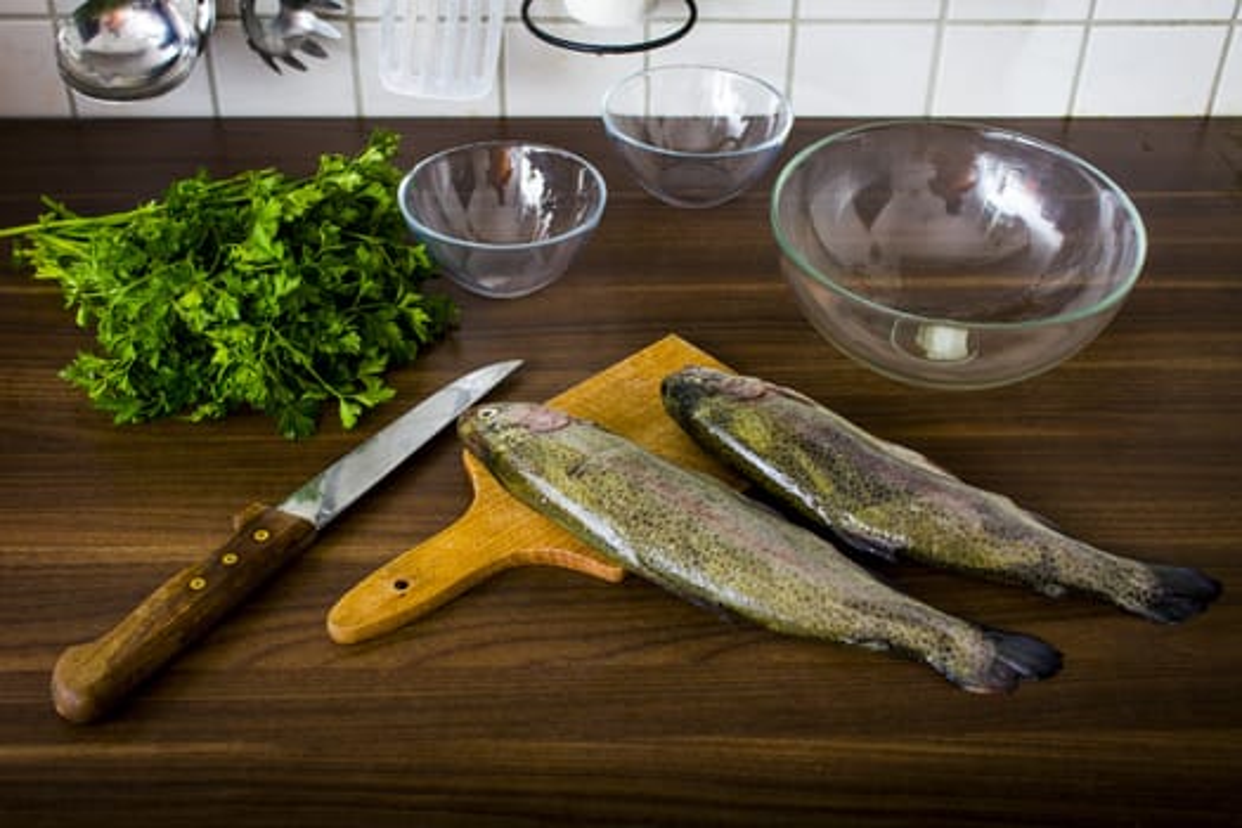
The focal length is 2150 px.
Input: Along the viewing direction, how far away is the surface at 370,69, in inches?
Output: Maybe 54.8 in.
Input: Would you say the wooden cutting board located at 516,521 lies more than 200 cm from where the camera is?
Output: no
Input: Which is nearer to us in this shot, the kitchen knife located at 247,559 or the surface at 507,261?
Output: The kitchen knife located at 247,559 is closer.
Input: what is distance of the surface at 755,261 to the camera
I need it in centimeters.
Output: Approximately 127.8 cm.
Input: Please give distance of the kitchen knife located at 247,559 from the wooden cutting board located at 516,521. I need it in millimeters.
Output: Around 131 mm, point to point.
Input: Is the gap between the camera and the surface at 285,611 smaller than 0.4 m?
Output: no
